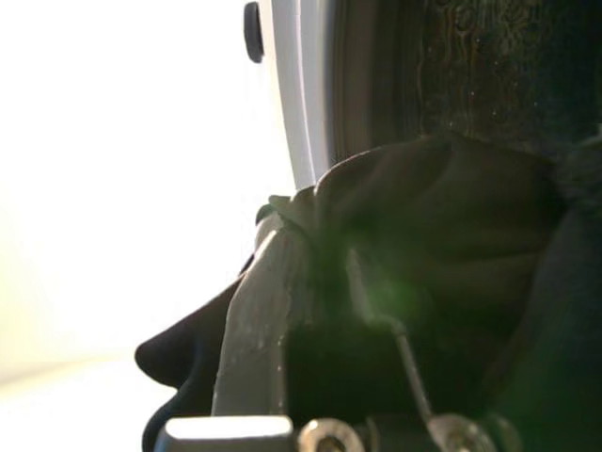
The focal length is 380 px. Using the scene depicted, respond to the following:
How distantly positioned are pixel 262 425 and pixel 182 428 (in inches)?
0.47

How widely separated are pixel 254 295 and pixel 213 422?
22 mm

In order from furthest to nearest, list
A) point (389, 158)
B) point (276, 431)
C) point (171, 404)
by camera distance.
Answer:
point (389, 158) → point (171, 404) → point (276, 431)

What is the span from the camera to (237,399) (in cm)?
6.6

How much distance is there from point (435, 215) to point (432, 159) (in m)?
0.018

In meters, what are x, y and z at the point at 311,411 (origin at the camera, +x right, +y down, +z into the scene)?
(0.002, 0.030, 0.061)

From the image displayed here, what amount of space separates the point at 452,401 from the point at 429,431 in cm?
1.0

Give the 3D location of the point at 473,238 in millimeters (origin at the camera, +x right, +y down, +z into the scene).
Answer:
(43, 4, 95)

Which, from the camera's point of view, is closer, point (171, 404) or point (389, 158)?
point (171, 404)

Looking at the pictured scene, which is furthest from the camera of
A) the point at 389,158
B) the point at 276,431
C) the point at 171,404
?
the point at 389,158

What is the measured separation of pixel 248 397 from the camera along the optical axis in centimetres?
6.5

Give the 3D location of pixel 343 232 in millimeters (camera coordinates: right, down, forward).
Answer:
(9, 2, 86)

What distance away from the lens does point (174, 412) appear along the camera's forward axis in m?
0.072

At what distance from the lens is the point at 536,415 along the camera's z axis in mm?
73

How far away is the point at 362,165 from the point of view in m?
0.109

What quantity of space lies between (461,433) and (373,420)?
13mm

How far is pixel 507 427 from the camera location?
63 millimetres

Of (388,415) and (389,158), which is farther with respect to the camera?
(389,158)

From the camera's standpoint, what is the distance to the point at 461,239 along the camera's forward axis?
3.73 inches

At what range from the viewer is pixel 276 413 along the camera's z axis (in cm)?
6.1

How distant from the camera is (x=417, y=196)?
101mm

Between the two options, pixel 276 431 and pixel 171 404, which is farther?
pixel 171 404

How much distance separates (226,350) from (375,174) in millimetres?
60
